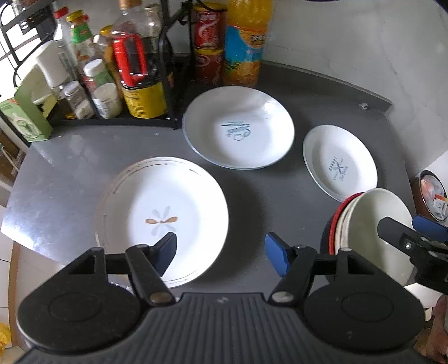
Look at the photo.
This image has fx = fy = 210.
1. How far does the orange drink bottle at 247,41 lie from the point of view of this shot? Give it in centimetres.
The depth is 32.3 cm.
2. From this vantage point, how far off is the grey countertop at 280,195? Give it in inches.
Around 13.9 in.
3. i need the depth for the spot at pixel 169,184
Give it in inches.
Looks like 13.3 in.
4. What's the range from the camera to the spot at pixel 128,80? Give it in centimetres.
The camera is 29.4 cm from the spot at pixel 128,80.
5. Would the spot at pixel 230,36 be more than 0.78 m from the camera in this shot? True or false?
False
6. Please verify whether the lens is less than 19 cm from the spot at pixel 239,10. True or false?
False
